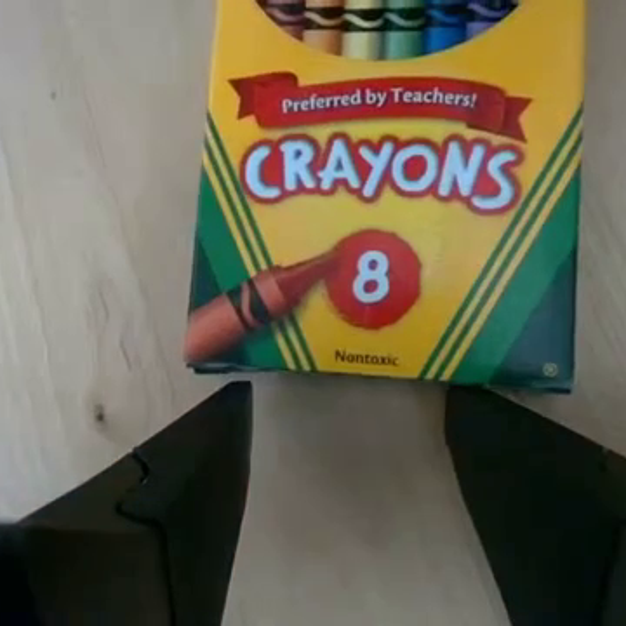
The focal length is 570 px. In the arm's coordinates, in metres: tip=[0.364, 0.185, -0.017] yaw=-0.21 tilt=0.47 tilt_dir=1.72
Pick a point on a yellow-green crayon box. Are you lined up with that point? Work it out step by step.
Yellow-green crayon box: at (388, 197)
Going straight down, the gripper lands at: (359, 404)
Error right in the picture: about 0.006 m
Error up in the picture: about 0.038 m
Picture right, in the arm's axes = (cos(yaw), sin(yaw)) = (cos(-0.21), sin(-0.21)) = (0.978, -0.208)
Picture up, in the arm's axes = (-sin(yaw), cos(yaw)) = (0.208, 0.978)
Move = error right * picture right + error up * picture up = 0.006 * (0.978, -0.208) + 0.038 * (0.208, 0.978) = (0.014, 0.036) m
Goal = tip + move = (0.364, 0.185) + (0.014, 0.036) = (0.378, 0.221) m
Distance to move = sqrt(0.014^2 + 0.036^2) = 0.039 m
Lined up (within 0.02 m)? 0.039 >= 0.02, so no
